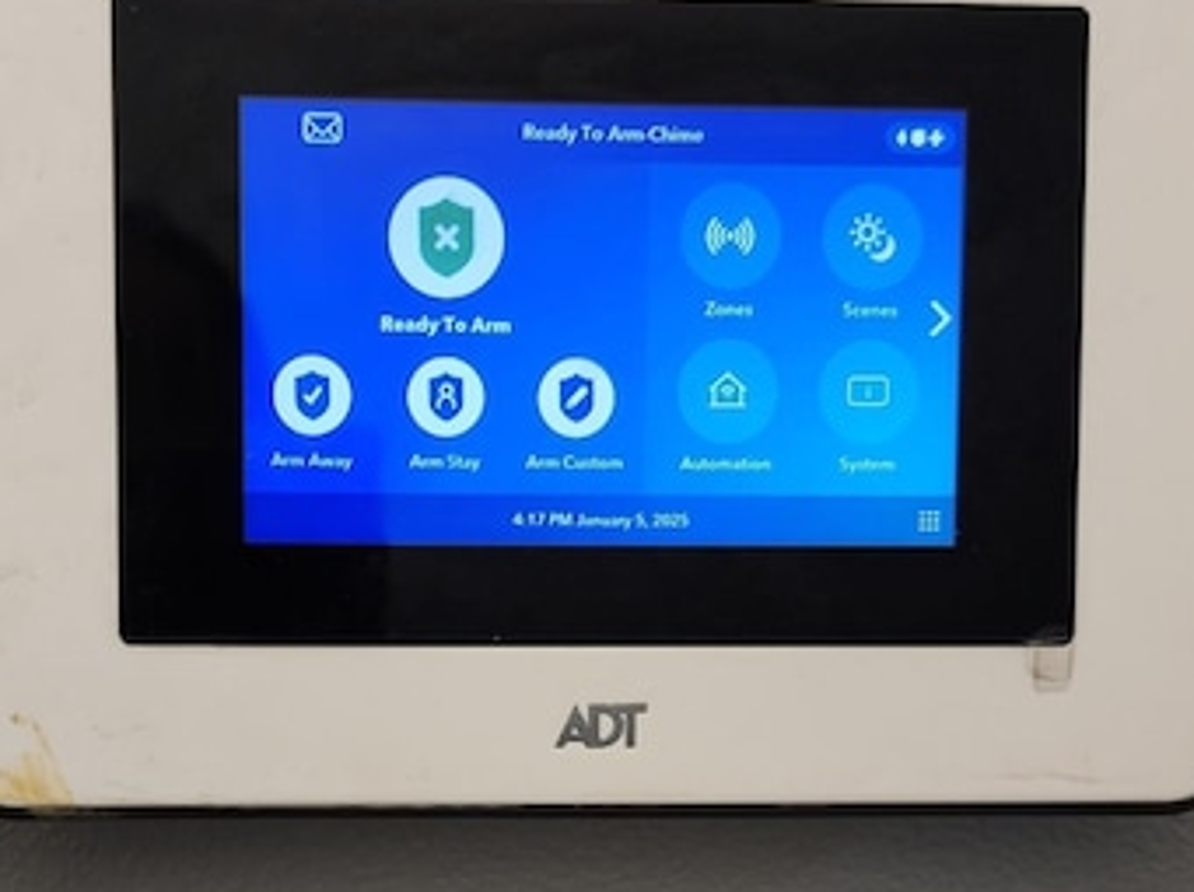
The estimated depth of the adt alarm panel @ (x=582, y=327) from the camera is 39.7 centimeters.
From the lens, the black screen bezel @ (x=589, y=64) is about 39.5 centimeters away.
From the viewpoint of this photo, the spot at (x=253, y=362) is 39.4 centimeters away.
